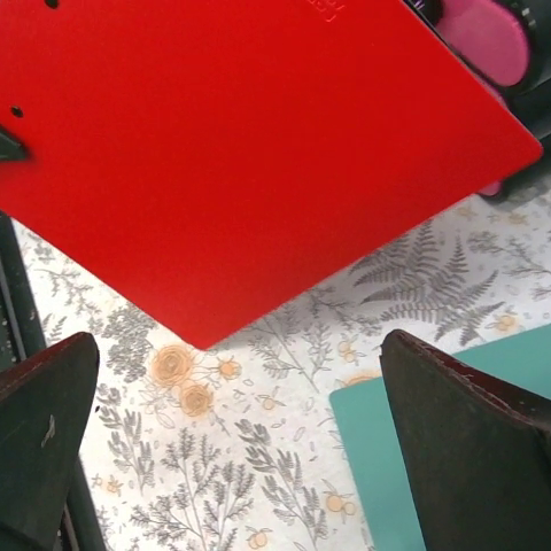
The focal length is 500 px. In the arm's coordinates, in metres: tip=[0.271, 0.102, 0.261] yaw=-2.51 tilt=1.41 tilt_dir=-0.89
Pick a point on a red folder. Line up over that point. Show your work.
Red folder: at (251, 132)
Spot straight below the gripper: (346, 474)
Gap right in the image ≈ -0.006 m
Gap up in the image ≈ 0.134 m
Image right, in the arm's axes = (cos(yaw), sin(yaw)) = (cos(-2.51), sin(-2.51)) = (-0.807, -0.590)
Image up, in the arm's axes = (-sin(yaw), cos(yaw)) = (0.590, -0.807)
Move = gap right × image right + gap up × image up = -0.006 × (-0.807, -0.590) + 0.134 × (0.590, -0.807) = (0.084, -0.105) m
Target = tip + move = (0.271, 0.102) + (0.084, -0.105) = (0.355, -0.003) m
Distance to move = √(0.084² + (-0.105)²) = 0.134 m
Lined up before the move (within 0.02 m)? 0.134 ≥ 0.02, so no
